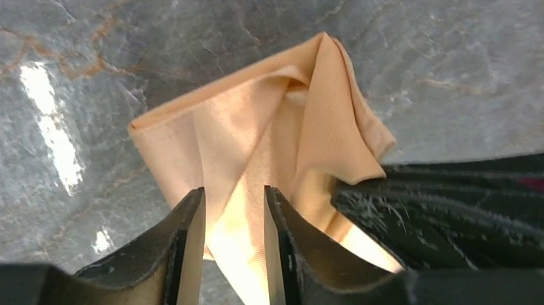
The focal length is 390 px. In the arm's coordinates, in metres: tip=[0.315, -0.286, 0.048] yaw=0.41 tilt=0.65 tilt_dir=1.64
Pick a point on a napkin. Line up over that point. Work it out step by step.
Napkin: pixel (252, 130)
Where the gripper would land: (225, 184)
Gap right in the picture ≈ 0.011 m
Gap up in the picture ≈ 0.023 m
Picture right, in the arm's axes = (cos(yaw), sin(yaw)) = (cos(0.41), sin(0.41)) = (0.917, 0.399)
Picture up, in the arm's axes = (-sin(yaw), cos(yaw)) = (-0.399, 0.917)
Move = gap right × picture right + gap up × picture up = 0.011 × (0.917, 0.399) + 0.023 × (-0.399, 0.917) = (0.001, 0.025) m
Target = tip + move = (0.315, -0.286) + (0.001, 0.025) = (0.316, -0.261) m
Distance to move = √(0.001² + 0.025²) = 0.025 m
Lined up before the move (within 0.02 m)? 0.025 ≥ 0.02, so no
